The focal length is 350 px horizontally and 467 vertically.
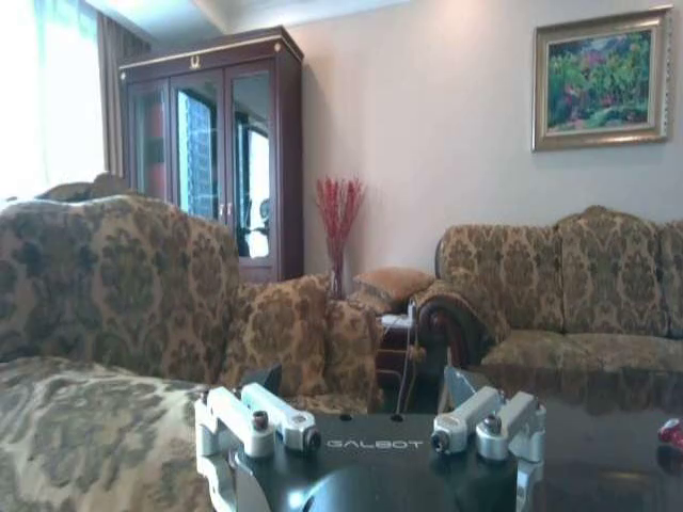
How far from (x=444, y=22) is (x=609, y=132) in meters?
1.328

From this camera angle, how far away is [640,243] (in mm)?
2110

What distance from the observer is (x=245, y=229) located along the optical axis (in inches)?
110.37

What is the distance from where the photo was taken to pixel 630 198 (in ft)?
7.772

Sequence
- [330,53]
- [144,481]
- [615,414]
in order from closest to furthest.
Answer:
[144,481], [615,414], [330,53]

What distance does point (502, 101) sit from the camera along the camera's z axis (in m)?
2.588

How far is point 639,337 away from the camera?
1890mm

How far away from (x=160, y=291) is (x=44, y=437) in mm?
613

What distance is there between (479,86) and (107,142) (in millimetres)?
3157

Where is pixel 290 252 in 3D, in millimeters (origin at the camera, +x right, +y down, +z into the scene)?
(-442, -38, 2832)

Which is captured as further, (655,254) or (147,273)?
(655,254)

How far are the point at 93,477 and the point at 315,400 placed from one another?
2.548ft

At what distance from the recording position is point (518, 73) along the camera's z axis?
2552 mm

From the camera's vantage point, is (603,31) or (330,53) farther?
(330,53)

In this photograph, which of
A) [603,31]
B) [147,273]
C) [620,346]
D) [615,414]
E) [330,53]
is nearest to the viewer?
[615,414]

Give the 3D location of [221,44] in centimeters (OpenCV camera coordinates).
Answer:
(-97.6, -127.1, 273.0)

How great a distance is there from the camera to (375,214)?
2.871 metres

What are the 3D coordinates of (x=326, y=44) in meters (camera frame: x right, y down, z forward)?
(-0.161, -1.379, 2.965)

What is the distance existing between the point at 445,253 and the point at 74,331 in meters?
2.090

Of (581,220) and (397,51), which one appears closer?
(581,220)

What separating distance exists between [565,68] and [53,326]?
3008 mm

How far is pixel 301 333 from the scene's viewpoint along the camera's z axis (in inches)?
52.87

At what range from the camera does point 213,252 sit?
147.4 centimetres
